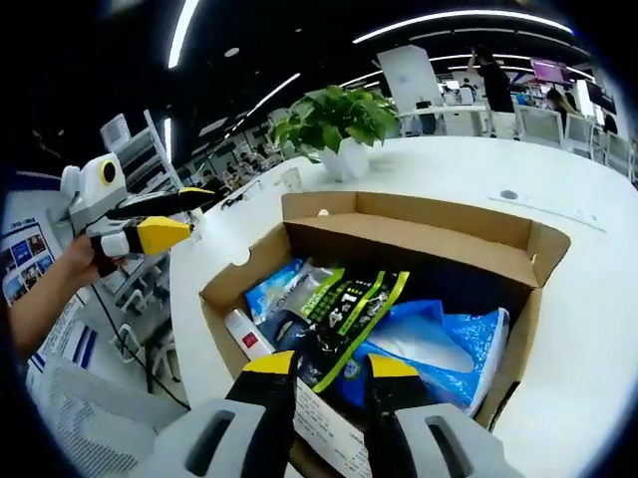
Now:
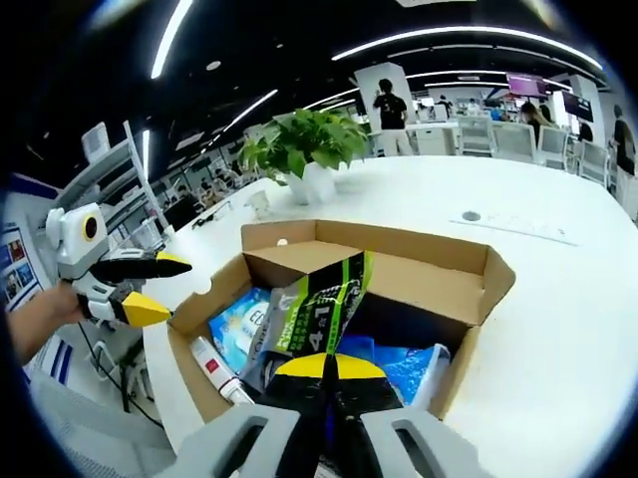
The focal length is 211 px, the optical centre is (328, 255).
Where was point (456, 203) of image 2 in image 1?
[491, 183]
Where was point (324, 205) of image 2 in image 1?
[359, 181]
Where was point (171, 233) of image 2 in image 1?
[200, 214]
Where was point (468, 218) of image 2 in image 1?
[506, 196]
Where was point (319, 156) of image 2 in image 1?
[354, 132]
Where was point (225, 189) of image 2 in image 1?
[251, 172]
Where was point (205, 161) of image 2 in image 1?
[230, 146]
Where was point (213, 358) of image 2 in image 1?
[251, 331]
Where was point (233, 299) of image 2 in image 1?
[272, 270]
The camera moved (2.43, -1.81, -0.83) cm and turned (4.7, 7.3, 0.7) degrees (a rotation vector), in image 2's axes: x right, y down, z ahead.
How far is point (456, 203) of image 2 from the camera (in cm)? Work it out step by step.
Match in image 1: (491, 183)
Lens distortion: too large to triangulate
Estimated depth: about 39.8 cm
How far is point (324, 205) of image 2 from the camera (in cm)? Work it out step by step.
Match in image 1: (359, 181)
Lens distortion: small
Corrected for the turn = (359, 181) rotated by (-4.7, -7.3, -0.7) degrees = (331, 200)
Disparity in x = 331 - 324 = 7 px, too small to triangulate
Estimated depth: about 59.8 cm
